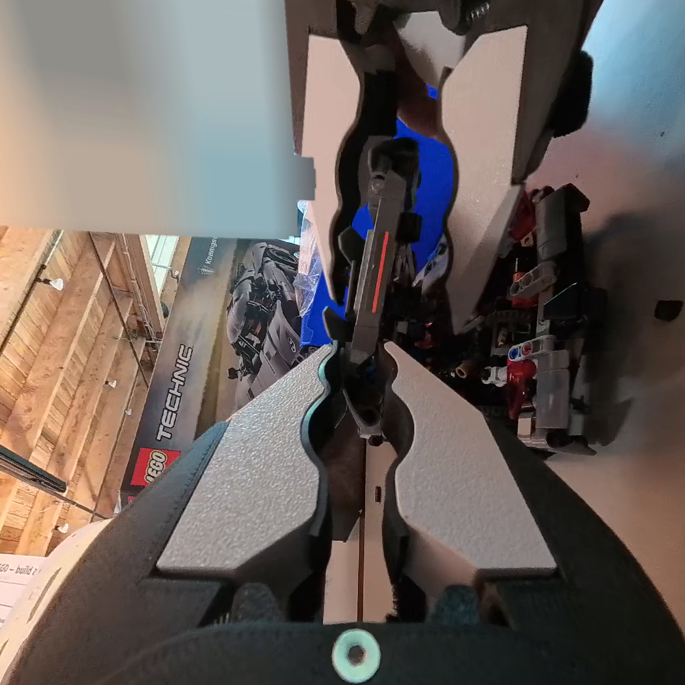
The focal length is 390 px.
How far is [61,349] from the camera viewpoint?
179.59 inches

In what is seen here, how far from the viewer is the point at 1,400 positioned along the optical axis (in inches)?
153.87

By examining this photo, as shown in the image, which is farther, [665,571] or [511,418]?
[511,418]

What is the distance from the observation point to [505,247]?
19.7 cm

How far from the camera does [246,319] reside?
1.724 ft

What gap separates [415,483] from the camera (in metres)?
0.075

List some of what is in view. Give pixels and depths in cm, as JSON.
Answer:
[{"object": "partly built car chassis", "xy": [543, 349], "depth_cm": 15.9}, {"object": "Lego box", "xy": [207, 354], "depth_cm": 48.7}]

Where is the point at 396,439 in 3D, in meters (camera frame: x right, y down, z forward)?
(0.015, 0.027, 0.104)

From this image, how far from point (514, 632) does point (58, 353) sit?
5.486 m

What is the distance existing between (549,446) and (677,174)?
123 mm

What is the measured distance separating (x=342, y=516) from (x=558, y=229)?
1.284 feet

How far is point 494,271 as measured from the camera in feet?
0.673

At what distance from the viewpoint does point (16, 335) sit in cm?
406.0

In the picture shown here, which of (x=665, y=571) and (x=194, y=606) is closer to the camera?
(x=194, y=606)

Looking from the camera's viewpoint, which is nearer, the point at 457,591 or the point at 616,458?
the point at 457,591

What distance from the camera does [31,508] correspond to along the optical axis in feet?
15.148

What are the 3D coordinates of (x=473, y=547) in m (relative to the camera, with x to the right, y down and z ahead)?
(0.023, 0.035, 0.061)

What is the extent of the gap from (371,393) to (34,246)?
462.8 cm
